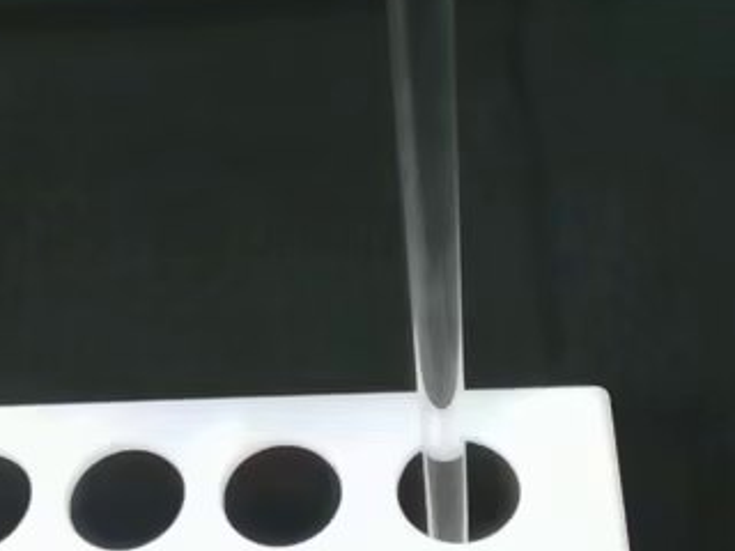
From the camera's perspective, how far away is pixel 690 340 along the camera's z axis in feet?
1.227

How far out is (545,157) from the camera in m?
0.415

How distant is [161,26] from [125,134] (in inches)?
1.86

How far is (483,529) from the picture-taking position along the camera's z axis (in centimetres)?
25.3

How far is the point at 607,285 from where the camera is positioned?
386 millimetres

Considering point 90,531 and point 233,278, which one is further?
point 233,278

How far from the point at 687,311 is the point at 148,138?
0.167m

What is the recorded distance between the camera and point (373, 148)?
420mm

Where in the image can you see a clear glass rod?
(421, 154)

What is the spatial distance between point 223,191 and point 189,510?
0.581 feet

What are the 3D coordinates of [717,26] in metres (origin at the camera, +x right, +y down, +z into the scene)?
(0.106, -0.076, 0.443)

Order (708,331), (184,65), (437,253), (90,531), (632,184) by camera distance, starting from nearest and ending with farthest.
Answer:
(437,253) → (90,531) → (708,331) → (632,184) → (184,65)

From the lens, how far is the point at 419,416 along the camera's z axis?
0.848 feet

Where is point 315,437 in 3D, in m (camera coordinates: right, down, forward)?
(-0.009, 0.030, 0.257)

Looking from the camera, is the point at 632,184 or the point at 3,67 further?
the point at 3,67

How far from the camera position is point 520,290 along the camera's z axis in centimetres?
38.6

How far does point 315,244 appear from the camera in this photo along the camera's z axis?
1.308ft

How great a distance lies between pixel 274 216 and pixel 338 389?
62 millimetres
